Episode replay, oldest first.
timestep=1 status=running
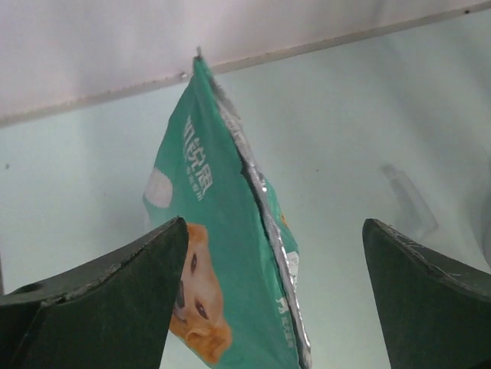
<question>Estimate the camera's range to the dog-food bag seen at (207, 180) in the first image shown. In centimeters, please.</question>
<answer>25.0 cm.</answer>
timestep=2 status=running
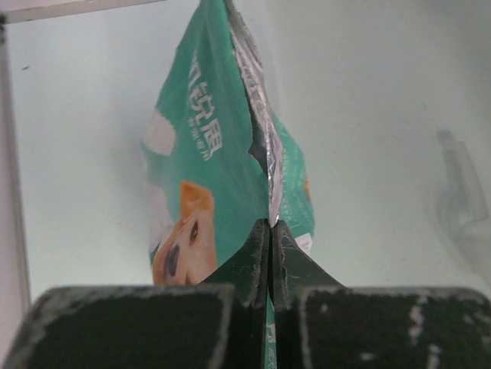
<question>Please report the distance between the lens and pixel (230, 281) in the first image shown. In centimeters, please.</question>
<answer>23.2 cm.</answer>
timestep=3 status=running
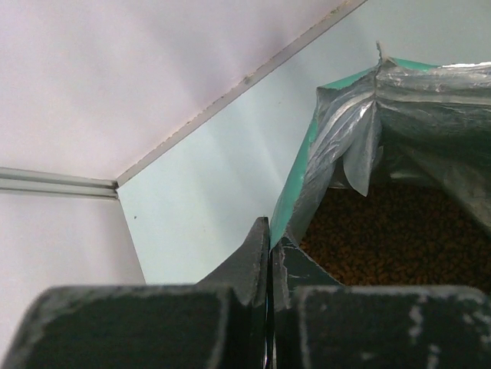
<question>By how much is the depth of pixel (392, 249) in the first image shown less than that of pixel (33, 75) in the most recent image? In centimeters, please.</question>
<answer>32.4 cm.</answer>
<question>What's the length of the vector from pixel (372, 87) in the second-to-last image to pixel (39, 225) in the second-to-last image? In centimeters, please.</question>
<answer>54.4 cm.</answer>
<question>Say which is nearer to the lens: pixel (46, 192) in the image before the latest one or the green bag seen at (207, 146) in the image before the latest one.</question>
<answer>The green bag seen at (207, 146) in the image before the latest one.</answer>
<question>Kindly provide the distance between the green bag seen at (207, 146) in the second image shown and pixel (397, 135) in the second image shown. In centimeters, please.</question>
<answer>38.8 cm.</answer>
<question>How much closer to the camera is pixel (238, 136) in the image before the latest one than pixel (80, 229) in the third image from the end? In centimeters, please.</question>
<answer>39.3 cm.</answer>
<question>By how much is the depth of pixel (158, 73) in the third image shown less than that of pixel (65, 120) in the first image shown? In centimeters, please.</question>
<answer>12.2 cm.</answer>
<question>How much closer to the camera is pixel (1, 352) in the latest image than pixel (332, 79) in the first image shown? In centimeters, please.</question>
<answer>19.0 cm.</answer>
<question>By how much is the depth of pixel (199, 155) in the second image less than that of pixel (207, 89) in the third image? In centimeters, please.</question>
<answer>37.0 cm.</answer>
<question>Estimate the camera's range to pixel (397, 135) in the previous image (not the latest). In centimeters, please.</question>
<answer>48.2 cm.</answer>
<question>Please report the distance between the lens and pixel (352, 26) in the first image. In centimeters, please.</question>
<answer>68.0 cm.</answer>
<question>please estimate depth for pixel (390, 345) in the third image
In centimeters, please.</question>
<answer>2.9 cm.</answer>
